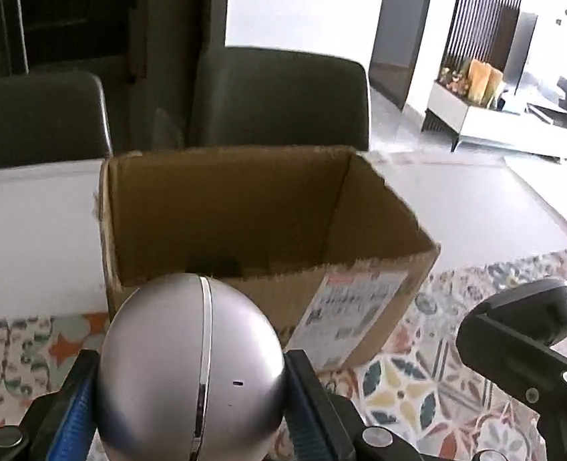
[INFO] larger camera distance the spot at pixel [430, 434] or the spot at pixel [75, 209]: the spot at pixel [75, 209]
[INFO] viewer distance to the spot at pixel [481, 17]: 2.438 metres
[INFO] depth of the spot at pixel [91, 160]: 0.583 metres
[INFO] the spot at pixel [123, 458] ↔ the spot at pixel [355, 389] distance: 0.317 metres
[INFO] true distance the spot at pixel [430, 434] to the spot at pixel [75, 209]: 0.498 metres
